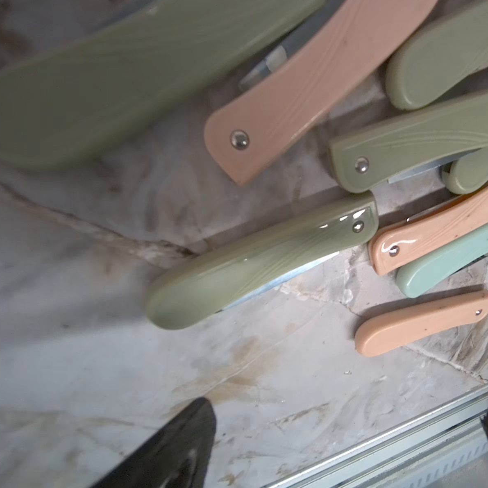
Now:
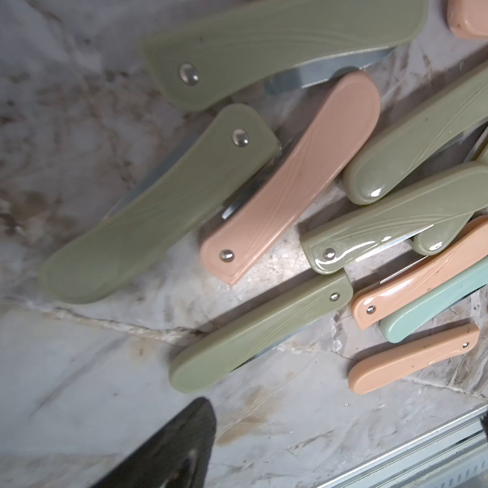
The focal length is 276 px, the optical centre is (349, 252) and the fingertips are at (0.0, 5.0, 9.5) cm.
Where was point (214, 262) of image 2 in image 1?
[222, 147]
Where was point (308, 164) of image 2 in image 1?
[356, 30]
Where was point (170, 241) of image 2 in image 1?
[166, 99]
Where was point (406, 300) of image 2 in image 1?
[431, 245]
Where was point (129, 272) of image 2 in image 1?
[105, 132]
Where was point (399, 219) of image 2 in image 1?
[446, 132]
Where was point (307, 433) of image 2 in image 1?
[299, 404]
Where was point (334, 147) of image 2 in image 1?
[388, 15]
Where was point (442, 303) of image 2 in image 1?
[464, 258]
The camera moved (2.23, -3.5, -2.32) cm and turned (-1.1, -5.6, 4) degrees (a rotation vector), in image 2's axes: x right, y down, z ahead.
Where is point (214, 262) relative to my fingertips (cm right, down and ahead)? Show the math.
Match in image 1: (222, 147)
Lens distortion: small
Corrected for the turn = (222, 147) rotated by (1.1, 5.6, -4) degrees = (246, 153)
Shift in y = 153 - 262 = -109 px
Pixels from centre = 153 - 252 = -99 px
Depth = (focal length * move down - pixels from centre * move ahead) / shift = (276 * (-3.5) - (-99) * (-2.32)) / (-109) = (-966 - 229.68) / (-109) = -1195.68 / (-109) = 11.0 cm
Right of the camera = (x - centre x) * depth / focal length = (214 - 349) * 11.0 / 276 = -5.4 cm
Down from the camera = (y - centre y) * depth / focal length = (262 - 252) * 11.0 / 276 = 0.4 cm
From the fingertips = (right, down, depth) - fingertips = (-5.4, 0.4, 11.0) - (0.0, 5.0, 9.5) = (-5.4, -4.6, 1.5) cm
Between the fingers? no
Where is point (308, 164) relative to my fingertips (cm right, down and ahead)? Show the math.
Match in image 1: (356, 30)
Lens distortion: small
Corrected for the turn = (356, 30) rotated by (1.1, 5.6, -4) degrees = (367, 19)
Shift in y = 19 - 164 = -145 px
Pixels from centre = 19 - 252 = -233 px
Depth = (focal length * move down - pixels from centre * move ahead) / shift = (276 * (-3.5) - (-233) * (-2.32)) / (-145) = (-966 - 540.56) / (-145) = -1506.56 / (-145) = 10.4 cm
Right of the camera ~ -1.6 cm
Down from the camera ~ -3.1 cm
From the fingertips = (right, down, depth) - fingertips = (-1.6, -3.1, 10.4) - (0.0, 5.0, 9.5) = (-1.6, -8.1, 0.9) cm
Between the fingers? no
